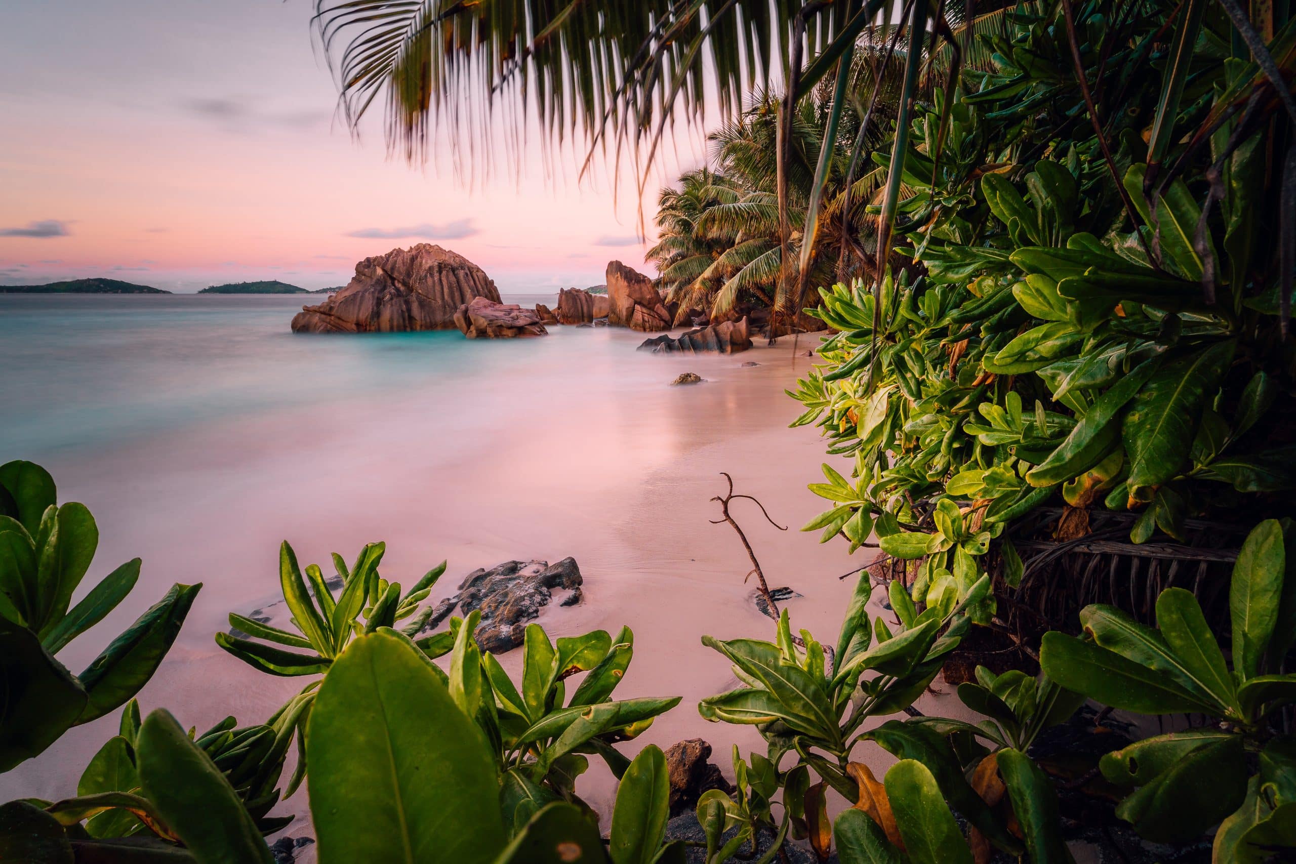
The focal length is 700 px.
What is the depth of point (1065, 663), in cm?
58.1
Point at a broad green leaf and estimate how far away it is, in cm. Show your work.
Position in the image: (1112, 677)
Edge pixels: (1040, 649), (1207, 710)
Size in pixels = √((1207 − 1040)² + (710 − 649)²) = 178 px
Actual size ≈ 14.9 cm
Distance = focal length × actual size ÷ size in pixels = 700 × 14.9 ÷ 178 = 58.6 cm
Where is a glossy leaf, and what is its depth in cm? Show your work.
Position in the image: (135, 653)
Edge pixels: (78, 722), (200, 582)
Size in pixels = √((200 − 78)² + (722 − 582)²) = 186 px
Actual size ≈ 14.1 cm
Distance = focal length × actual size ÷ size in pixels = 700 × 14.1 ÷ 186 = 53.1 cm
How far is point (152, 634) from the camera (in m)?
0.54
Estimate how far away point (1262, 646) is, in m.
0.59
